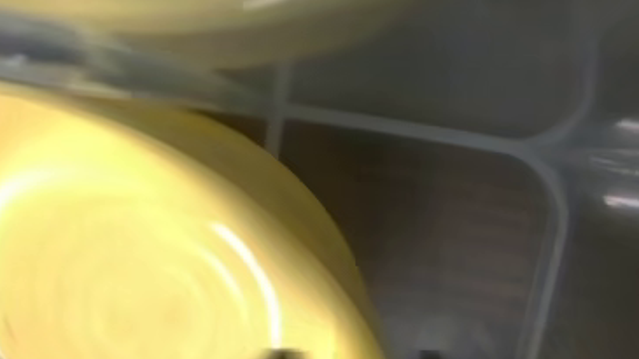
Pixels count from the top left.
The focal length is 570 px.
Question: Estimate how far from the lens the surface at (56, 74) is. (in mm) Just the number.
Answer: 142

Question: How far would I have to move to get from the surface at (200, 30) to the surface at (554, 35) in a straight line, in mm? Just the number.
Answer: 86

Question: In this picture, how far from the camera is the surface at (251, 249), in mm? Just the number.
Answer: 129

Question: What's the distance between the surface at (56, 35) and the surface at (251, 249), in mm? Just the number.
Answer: 71

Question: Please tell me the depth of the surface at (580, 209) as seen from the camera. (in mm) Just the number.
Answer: 142

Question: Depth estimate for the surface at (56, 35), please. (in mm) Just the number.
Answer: 141

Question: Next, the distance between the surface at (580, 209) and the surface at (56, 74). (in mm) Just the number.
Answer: 135

